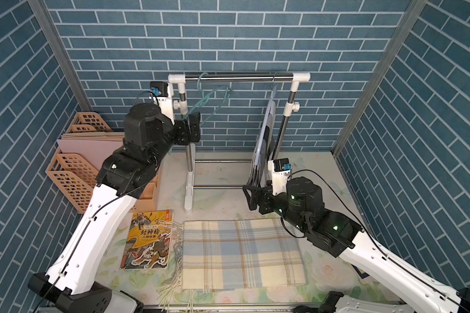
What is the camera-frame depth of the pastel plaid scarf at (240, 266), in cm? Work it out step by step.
Edges: (176, 269), (304, 264)
Physical size ≈ 45.7 cm
Apparent size = √((304 - 176)² + (269 - 264)²) = 128 px
Focal length ≈ 240 px
Depth = focal length · physical size / apparent size = 240 · 45.7 / 128 = 85.7 cm
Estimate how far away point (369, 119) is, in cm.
101.9
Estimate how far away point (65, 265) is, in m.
0.39
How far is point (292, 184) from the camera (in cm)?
52.4
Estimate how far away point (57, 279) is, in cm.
38.6
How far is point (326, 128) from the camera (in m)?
1.16
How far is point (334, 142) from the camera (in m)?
1.24
